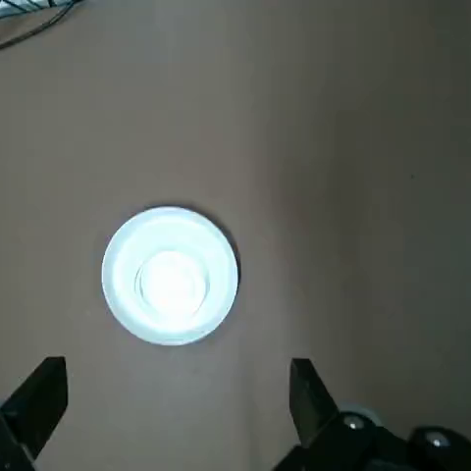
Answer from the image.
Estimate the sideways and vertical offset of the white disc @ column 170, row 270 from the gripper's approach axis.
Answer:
0.040 meters to the left and 0.037 meters down
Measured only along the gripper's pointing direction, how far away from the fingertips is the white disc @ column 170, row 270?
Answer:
0.367 meters
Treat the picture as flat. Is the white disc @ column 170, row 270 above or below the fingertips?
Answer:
above
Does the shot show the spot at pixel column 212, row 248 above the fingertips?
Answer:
yes
